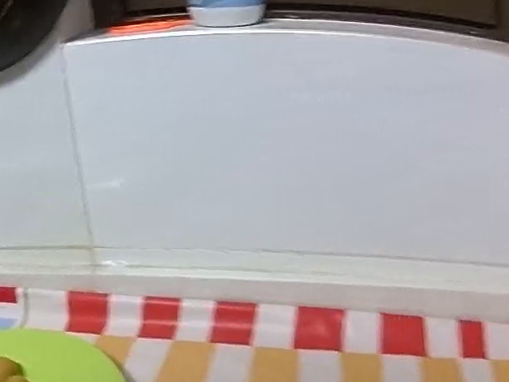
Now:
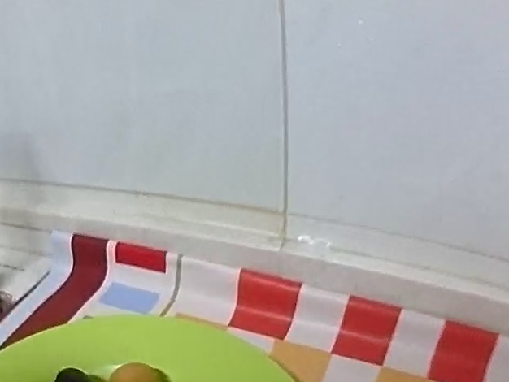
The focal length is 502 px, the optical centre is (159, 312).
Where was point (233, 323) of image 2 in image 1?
[67, 329]
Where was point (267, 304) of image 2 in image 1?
[88, 312]
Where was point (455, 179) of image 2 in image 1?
[200, 201]
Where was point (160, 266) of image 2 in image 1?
[13, 299]
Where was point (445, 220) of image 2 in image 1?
[201, 231]
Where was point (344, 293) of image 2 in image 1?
[139, 295]
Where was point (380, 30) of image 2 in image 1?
[132, 113]
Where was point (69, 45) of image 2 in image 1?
out of view
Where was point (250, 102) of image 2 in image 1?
[57, 175]
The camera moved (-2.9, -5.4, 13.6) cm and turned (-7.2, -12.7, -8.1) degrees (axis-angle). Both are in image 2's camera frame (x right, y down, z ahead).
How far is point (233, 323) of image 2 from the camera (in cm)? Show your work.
In image 1: (67, 329)
Lens distortion: small
With the camera's turn undone = (67, 329) rotated by (7.2, 12.7, 8.1) degrees = (182, 261)
Disparity in y = 261 - 323 = -62 px
Pixels from centre = 261 - 312 = -51 px
Depth = (focal length * move down - pixels from centre * move ahead) / disparity = (502 * (-5.4) - (-51) * 13.6) / (-62) = (-2710.8 - (-693.6)) / (-62) = -2017.2 / (-62) = 32.5 cm
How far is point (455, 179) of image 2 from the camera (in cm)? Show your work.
In image 1: (200, 201)
Lens distortion: too large to triangulate
Depth ≈ 23.6 cm
